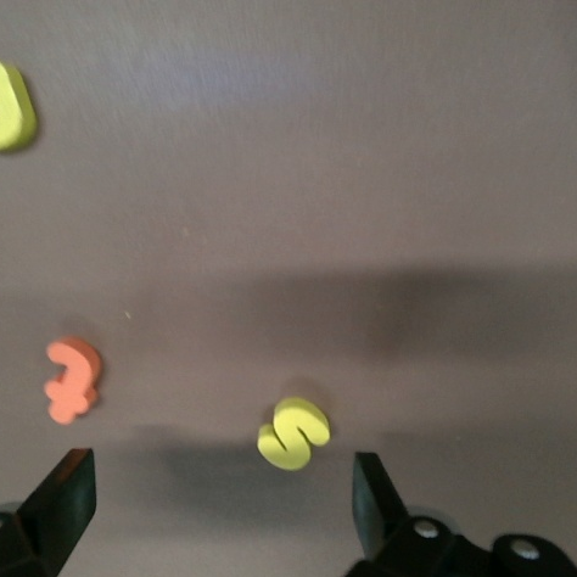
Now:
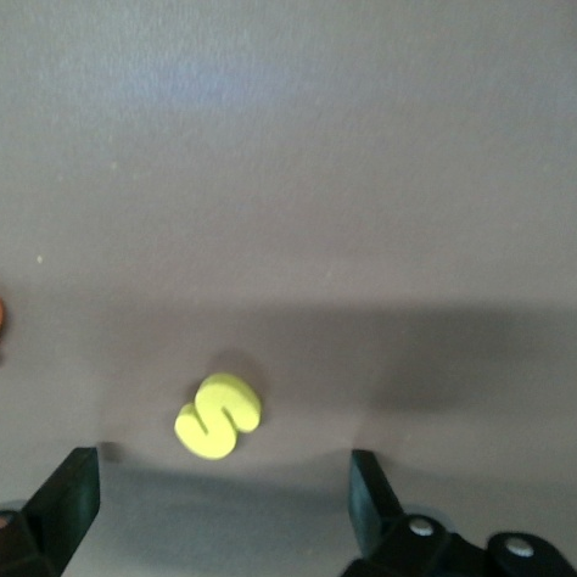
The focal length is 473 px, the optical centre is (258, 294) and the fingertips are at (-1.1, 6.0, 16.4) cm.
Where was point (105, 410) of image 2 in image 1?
[195, 436]
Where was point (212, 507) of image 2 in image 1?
[293, 509]
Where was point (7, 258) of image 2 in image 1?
[101, 316]
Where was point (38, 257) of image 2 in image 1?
[126, 313]
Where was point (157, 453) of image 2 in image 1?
[245, 467]
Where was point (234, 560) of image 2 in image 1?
[312, 550]
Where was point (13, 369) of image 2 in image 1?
[114, 408]
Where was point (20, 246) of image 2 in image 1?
[110, 305]
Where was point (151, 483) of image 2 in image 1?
[241, 493]
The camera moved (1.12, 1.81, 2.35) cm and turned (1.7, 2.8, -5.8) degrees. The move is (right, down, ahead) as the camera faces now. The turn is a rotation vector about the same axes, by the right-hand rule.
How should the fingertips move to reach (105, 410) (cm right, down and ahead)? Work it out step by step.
Match in image 1: (195, 436)
Lens distortion: small
Corrected for the turn = (195, 436) rotated by (-1.7, -2.8, 5.8) degrees = (156, 444)
Disparity in x = 156 - 105 = 51 px
Pixels from centre = 156 - 258 = -102 px
Depth = (focal length · move right - pixels from centre · move ahead) / disparity = (473 · 1.12 - (-102) · 2.35) / 51 = (529.76 - (-239.7)) / 51 = 769.46 / 51 = 15.1 cm
Right of the camera = (x - centre x) · depth / focal length = (105 - 258) · 15.1 / 473 = -4.9 cm
Down from the camera = (y - centre y) · depth / focal length = (410 - 294) · 15.1 / 473 = 3.7 cm
From the fingertips = (right, down, depth) - fingertips = (-4.9, 3.7, 15.1) - (-1.1, 6.0, 16.4) = (-3.8, -2.3, -1.3) cm
Between the fingers? no
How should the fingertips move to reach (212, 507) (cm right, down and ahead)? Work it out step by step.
Match in image 1: (293, 509)
Lens distortion: small
Corrected for the turn = (293, 509) rotated by (-1.7, -2.8, 5.8) degrees = (247, 527)
Disparity in x = 247 - 212 = 35 px
Pixels from centre = 247 - 258 = -11 px
Depth = (focal length · move right - pixels from centre · move ahead) / disparity = (473 · 1.12 - (-11) · 2.35) / 35 = (529.76 - (-25.85)) / 35 = 555.61 / 35 = 15.9 cm
Right of the camera = (x - centre x) · depth / focal length = (212 - 258) · 15.9 / 473 = -1.5 cm
Down from the camera = (y - centre y) · depth / focal length = (507 - 294) · 15.9 / 473 = 7.2 cm
From the fingertips = (right, down, depth) - fingertips = (-1.5, 7.2, 15.9) - (-1.1, 6.0, 16.4) = (-0.4, 1.2, -0.5) cm
Between the fingers? maybe
